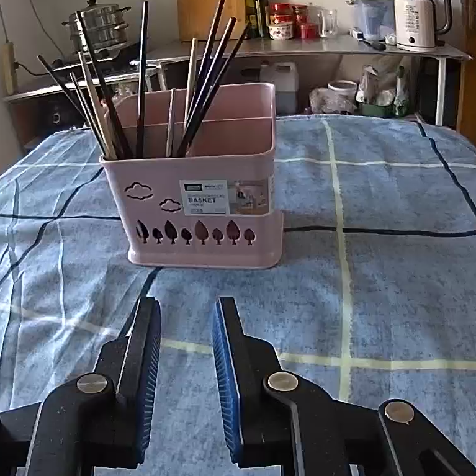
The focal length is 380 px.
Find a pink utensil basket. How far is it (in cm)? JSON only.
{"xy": [201, 210], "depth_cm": 31.9}
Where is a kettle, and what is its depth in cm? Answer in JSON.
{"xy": [418, 30], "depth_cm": 94.8}
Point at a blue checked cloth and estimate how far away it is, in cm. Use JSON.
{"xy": [411, 285], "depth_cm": 26.9}
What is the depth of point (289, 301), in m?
0.29
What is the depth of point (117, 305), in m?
0.32
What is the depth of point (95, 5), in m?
1.39
